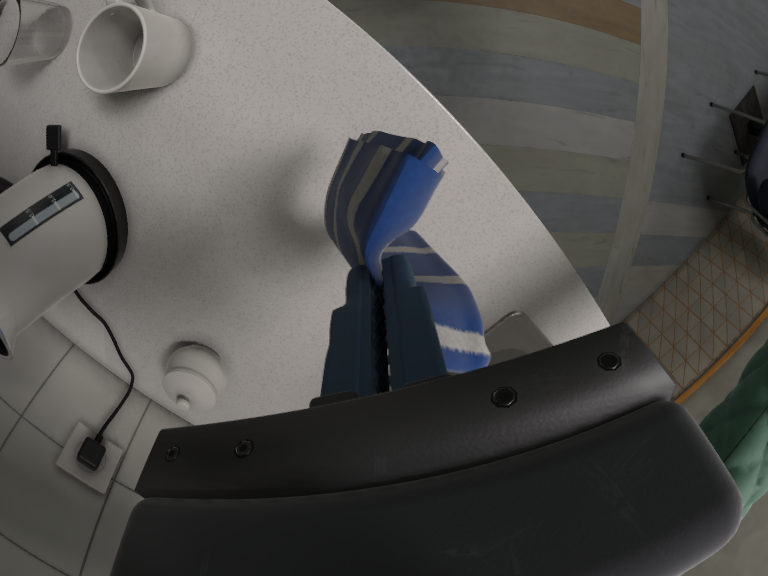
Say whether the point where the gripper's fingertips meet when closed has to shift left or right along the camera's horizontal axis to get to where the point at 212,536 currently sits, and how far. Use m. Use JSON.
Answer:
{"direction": "left", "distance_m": 0.028}

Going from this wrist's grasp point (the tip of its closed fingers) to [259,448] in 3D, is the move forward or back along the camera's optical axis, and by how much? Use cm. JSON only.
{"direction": "back", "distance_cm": 9.1}

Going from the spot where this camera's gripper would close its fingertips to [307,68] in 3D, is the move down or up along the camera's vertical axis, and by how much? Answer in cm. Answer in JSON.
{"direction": "up", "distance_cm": 20.6}

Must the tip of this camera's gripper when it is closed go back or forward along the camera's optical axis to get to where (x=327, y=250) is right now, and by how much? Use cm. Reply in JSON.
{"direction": "forward", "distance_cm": 24.1}

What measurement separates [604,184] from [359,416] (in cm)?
161.7

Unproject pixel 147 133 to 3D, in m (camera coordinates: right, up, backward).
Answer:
(-0.257, 0.168, -0.305)

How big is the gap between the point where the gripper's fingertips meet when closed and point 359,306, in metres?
0.036

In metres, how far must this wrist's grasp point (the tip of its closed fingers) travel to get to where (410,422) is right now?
0.098

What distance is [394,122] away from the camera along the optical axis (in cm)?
32.7

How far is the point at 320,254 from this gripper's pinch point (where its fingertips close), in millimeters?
255

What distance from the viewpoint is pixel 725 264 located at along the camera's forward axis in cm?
127.4

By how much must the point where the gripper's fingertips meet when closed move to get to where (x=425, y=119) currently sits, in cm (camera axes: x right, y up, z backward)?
(4.2, 16.3, -17.4)

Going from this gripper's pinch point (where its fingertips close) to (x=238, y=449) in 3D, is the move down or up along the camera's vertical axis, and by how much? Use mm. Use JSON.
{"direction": "down", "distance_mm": 36}

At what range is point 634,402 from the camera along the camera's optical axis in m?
0.046

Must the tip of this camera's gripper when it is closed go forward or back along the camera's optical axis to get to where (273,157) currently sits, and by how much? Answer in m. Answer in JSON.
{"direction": "forward", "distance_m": 0.183}

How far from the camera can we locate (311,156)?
1.112 feet

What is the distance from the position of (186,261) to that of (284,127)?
0.200m

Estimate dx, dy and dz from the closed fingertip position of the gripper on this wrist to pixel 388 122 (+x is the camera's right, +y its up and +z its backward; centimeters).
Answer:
(0.5, 15.9, -17.4)

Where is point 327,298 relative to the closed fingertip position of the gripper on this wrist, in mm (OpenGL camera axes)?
(-67, -16, -273)

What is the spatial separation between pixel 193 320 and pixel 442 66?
1107mm
